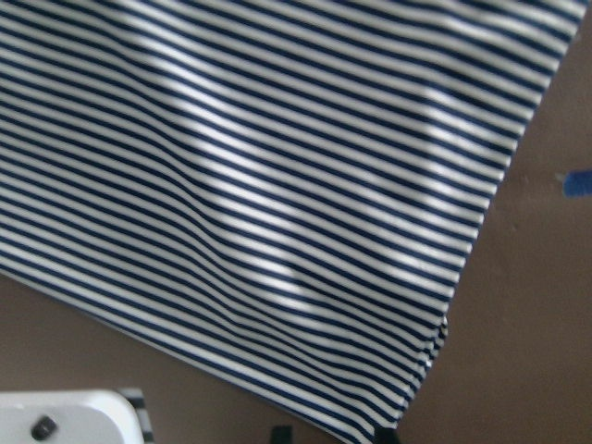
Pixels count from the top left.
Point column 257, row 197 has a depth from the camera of 210 mm.
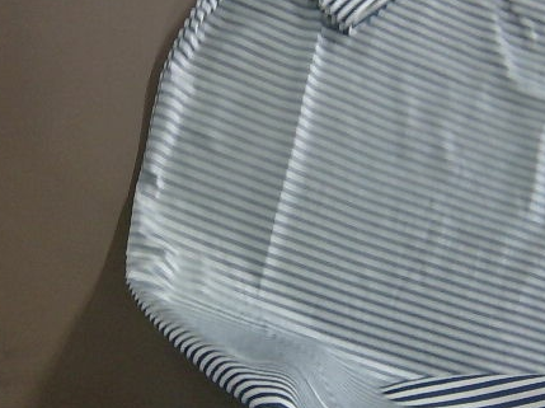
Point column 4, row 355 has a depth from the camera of 311 mm.
